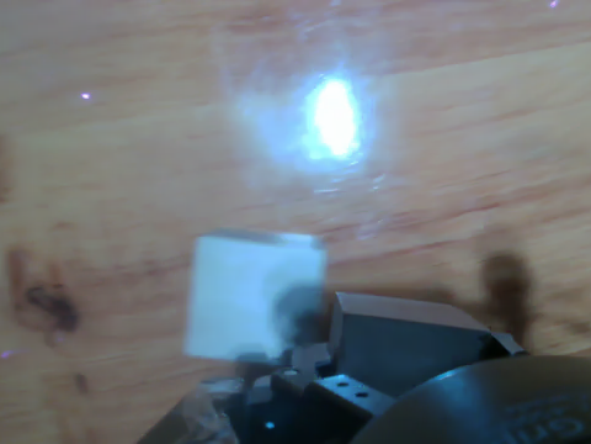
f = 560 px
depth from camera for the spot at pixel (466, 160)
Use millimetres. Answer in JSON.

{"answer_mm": 316}

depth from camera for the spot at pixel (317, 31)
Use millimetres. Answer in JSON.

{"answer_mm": 316}

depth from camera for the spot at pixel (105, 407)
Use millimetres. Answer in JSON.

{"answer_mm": 326}

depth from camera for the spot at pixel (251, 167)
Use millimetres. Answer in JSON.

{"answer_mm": 320}

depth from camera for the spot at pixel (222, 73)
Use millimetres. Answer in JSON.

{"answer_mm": 319}

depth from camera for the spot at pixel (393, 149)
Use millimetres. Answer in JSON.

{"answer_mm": 317}

